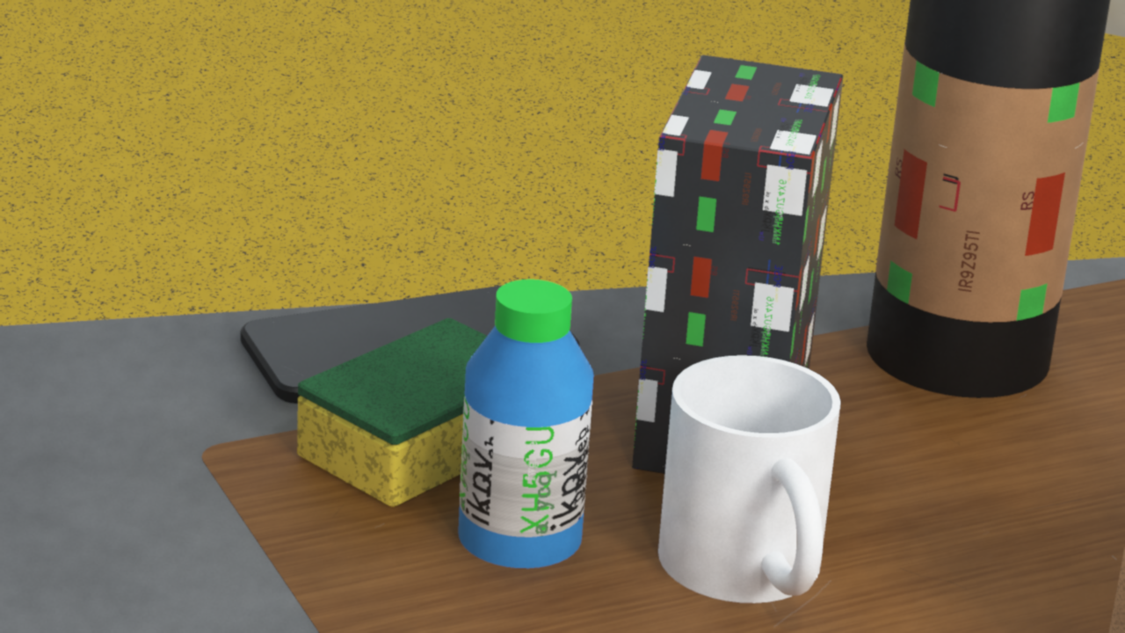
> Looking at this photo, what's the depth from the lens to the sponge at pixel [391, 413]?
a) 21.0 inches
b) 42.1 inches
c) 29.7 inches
b
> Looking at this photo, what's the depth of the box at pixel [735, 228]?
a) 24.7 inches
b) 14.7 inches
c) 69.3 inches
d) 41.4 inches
d
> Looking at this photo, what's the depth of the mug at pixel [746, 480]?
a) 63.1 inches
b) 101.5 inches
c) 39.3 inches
c
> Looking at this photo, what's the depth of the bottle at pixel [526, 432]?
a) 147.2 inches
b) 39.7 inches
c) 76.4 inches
b
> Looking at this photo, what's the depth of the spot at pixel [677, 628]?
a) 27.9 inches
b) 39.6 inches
b
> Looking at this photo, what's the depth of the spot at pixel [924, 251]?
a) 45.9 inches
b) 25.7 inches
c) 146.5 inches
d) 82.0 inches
a
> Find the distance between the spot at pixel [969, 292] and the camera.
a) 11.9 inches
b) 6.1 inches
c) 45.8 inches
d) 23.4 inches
c
